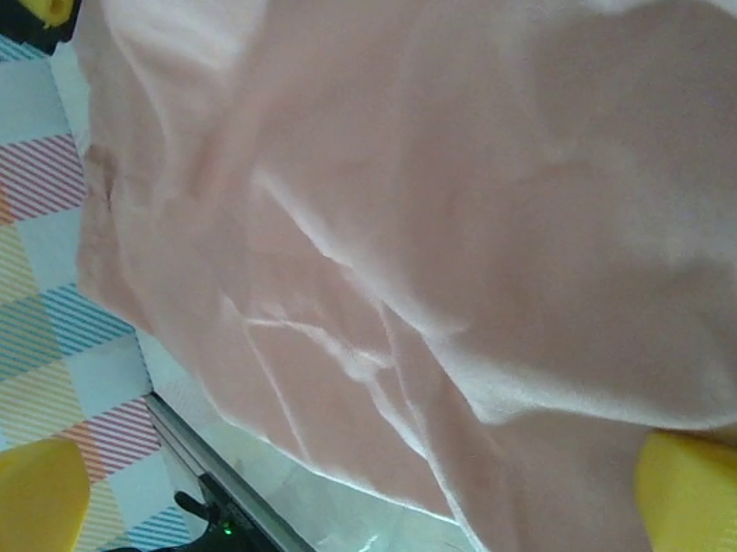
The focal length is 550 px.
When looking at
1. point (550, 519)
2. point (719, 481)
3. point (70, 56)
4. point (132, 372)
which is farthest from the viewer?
point (132, 372)

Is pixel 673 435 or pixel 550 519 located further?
pixel 550 519

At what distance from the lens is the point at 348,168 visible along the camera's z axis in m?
0.161

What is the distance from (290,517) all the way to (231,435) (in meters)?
0.086

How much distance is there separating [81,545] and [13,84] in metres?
0.576

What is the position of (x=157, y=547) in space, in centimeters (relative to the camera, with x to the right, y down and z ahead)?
(-29.4, 37.8, 76.2)

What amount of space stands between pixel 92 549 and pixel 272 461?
504mm

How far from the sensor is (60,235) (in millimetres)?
645

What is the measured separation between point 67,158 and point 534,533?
26.68 inches

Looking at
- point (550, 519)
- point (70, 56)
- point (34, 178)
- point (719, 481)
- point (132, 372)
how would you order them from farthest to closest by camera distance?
point (132, 372)
point (34, 178)
point (70, 56)
point (550, 519)
point (719, 481)

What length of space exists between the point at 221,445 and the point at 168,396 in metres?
0.150

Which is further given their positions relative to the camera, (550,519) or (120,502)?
(120,502)

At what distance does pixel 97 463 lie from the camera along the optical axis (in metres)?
0.702

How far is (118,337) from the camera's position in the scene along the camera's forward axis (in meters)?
0.700

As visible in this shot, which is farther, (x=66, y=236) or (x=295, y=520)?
(x=66, y=236)

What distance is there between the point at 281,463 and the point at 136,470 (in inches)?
18.82

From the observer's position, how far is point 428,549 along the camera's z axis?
0.239 m

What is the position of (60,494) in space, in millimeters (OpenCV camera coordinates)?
(-49, 35, 86)

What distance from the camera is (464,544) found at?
21.4cm

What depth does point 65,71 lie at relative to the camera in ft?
1.625

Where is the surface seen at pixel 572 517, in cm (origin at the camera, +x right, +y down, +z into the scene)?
(4.5, 5.4, 12.5)

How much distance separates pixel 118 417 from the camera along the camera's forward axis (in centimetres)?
71.2

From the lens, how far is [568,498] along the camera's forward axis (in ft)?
0.408
